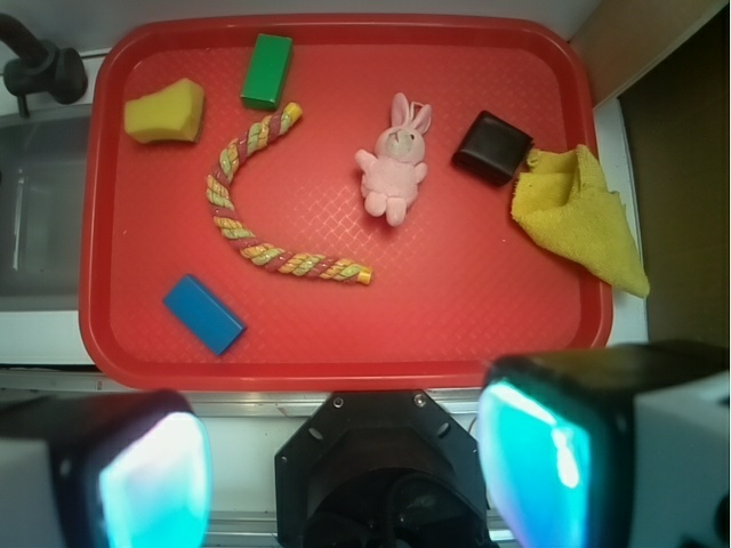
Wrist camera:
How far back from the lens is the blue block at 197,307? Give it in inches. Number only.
10.9
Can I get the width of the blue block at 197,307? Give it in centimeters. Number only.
3.0
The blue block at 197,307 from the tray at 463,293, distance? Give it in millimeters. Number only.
201
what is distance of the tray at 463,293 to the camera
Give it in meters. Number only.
0.290
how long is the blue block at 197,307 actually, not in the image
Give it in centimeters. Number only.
5.9
